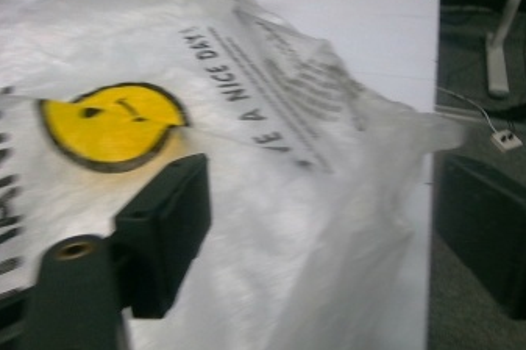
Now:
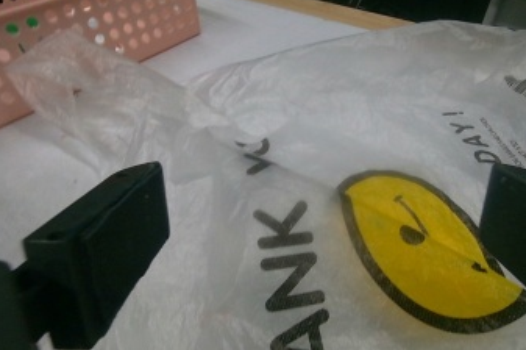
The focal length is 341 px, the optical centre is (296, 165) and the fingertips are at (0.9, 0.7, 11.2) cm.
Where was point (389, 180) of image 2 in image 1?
[117, 90]
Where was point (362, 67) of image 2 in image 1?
[108, 8]
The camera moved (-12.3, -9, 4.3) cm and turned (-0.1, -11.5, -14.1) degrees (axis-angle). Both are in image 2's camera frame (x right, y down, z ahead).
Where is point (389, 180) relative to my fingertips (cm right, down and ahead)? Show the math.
In image 1: (117, 90)
Lens distortion: small
With the camera's turn undone = (117, 90) rotated by (0.1, 11.5, 14.1) degrees = (218, 64)
Parallax in x = 218 - 389 = -171 px
Pixels from centre = 218 - 296 = -78 px
Depth = (focal length × move right - pixels from centre × move ahead) / parallax = (341 × (-12.3) - (-78) × 4.3) / (-171) = (-4194.3 - (-335.4)) / (-171) = -3858.9 / (-171) = 22.6 cm
Right of the camera = (x - centre x) × depth / focal length = (389 - 296) × 22.6 / 341 = 6.2 cm
Down from the camera = (y - centre y) × depth / focal length = (180 - 165) × 22.6 / 341 = 1.0 cm
From the fingertips = (right, down, depth) - fingertips = (6.2, 1.0, 22.6) - (0.9, 0.7, 11.2) = (5.3, 0.3, 11.4) cm
Between the fingers? no
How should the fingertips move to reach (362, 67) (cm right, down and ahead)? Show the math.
In image 1: (108, 8)
Lens distortion: small
With the camera's turn undone = (108, 8) rotated by (0.1, 11.5, 14.1) degrees = (228, -12)
Parallax in x = 228 - 362 = -134 px
Pixels from centre = 228 - 296 = -68 px
Depth = (focal length × move right - pixels from centre × move ahead) / parallax = (341 × (-12.3) - (-68) × 4.3) / (-134) = (-4194.3 - (-292.4)) / (-134) = -3901.9 / (-134) = 29.1 cm
Right of the camera = (x - centre x) × depth / focal length = (362 - 296) × 29.1 / 341 = 5.6 cm
Down from the camera = (y - centre y) × depth / focal length = (67 - 165) × 29.1 / 341 = -8.4 cm
From the fingertips = (right, down, depth) - fingertips = (5.6, -8.4, 29.1) - (0.9, 0.7, 11.2) = (4.7, -9.1, 17.9) cm
Between the fingers? no
